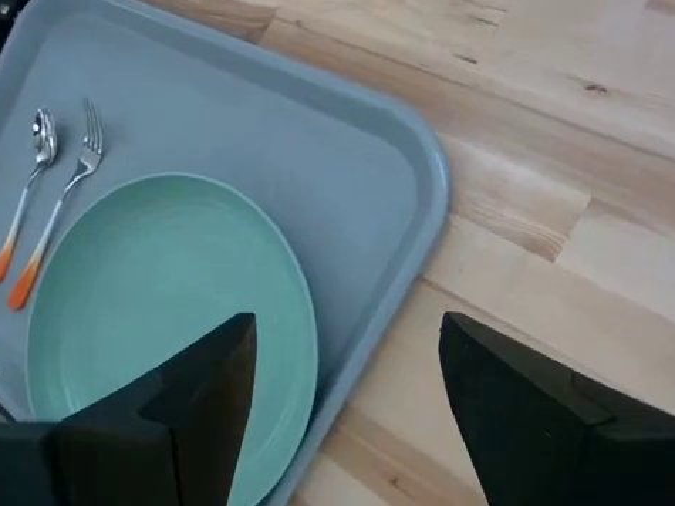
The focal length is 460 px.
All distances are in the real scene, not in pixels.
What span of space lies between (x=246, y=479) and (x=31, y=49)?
45.4cm

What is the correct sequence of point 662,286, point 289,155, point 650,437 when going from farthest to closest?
point 289,155, point 662,286, point 650,437

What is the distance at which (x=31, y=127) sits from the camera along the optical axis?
422 mm

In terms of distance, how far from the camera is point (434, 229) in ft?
0.92

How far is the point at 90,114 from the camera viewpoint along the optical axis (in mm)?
399

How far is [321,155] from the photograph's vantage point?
0.33 metres

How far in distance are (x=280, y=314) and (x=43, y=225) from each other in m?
0.25

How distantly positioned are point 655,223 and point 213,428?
0.28 m

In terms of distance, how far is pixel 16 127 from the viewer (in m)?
0.43

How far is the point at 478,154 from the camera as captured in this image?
29.9 cm

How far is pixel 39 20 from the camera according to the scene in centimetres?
43.3

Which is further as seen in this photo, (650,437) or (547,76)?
(547,76)

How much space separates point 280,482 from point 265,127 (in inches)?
9.93

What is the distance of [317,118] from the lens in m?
0.34

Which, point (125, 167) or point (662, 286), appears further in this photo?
point (125, 167)

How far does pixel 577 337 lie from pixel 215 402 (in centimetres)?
25.2

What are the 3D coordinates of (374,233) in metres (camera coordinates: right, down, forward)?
(0.024, -0.013, 0.310)

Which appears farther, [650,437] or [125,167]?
[125,167]

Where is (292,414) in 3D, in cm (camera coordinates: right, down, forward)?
(-3.1, 10.9, 30.9)

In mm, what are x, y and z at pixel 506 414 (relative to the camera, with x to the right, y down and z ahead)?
(28, 27, 77)

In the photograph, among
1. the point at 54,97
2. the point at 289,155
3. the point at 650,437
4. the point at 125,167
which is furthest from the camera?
the point at 54,97

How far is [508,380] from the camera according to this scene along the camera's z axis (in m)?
0.08

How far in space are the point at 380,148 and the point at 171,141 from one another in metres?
0.18
